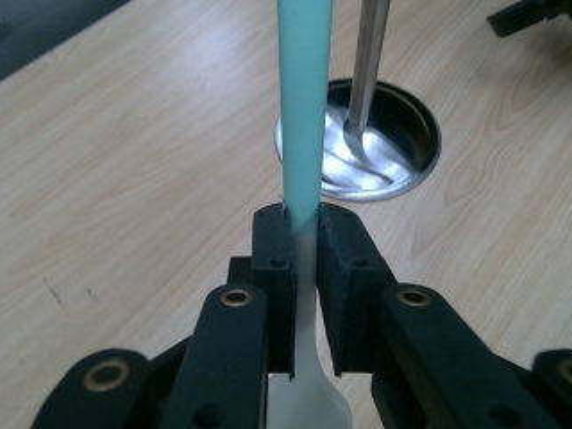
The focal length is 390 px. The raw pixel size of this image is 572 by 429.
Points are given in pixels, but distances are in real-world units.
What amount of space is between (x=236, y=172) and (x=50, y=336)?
194mm

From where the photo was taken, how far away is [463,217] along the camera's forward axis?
0.311m

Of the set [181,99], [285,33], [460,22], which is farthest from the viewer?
[460,22]

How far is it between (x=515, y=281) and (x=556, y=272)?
0.100ft

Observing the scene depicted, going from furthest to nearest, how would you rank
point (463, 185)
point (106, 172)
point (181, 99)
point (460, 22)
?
point (460, 22) > point (181, 99) > point (106, 172) > point (463, 185)

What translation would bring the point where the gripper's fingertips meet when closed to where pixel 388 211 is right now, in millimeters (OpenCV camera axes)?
(79, -10, 203)

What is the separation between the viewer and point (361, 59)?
11.28 inches

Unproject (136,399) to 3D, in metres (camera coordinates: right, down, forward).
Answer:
(-0.020, 0.025, 0.051)

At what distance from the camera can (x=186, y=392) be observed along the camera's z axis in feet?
0.165

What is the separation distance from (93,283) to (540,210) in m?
0.352

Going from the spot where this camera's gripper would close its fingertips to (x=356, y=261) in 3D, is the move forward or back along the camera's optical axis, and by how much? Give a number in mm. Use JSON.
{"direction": "back", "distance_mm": 34}

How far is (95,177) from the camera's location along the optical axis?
0.346 m

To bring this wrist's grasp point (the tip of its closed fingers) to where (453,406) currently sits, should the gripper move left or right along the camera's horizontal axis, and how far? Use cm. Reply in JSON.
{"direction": "right", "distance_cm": 1.8}

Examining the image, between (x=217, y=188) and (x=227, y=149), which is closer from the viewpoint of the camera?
(x=217, y=188)

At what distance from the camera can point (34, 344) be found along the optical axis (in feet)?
0.885

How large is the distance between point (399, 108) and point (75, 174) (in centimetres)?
30.8

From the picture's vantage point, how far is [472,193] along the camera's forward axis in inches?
12.67

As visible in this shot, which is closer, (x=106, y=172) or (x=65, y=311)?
(x=65, y=311)

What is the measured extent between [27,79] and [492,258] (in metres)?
0.502

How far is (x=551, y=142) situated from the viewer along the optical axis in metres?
0.346

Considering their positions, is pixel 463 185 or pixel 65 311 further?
pixel 463 185

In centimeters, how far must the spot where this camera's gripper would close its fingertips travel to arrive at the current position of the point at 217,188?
23.2

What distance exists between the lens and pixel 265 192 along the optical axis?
331mm

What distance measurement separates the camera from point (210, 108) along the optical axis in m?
0.386

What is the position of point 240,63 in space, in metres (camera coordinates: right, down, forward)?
(-0.050, -0.164, 0.419)

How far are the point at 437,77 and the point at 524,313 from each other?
237 mm

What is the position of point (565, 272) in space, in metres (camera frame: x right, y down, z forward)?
(0.197, 0.041, 0.285)
